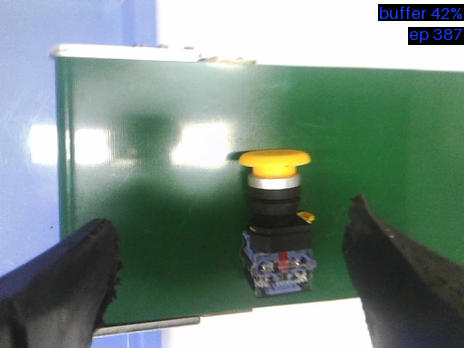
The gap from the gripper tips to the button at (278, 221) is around 0.077 metres.
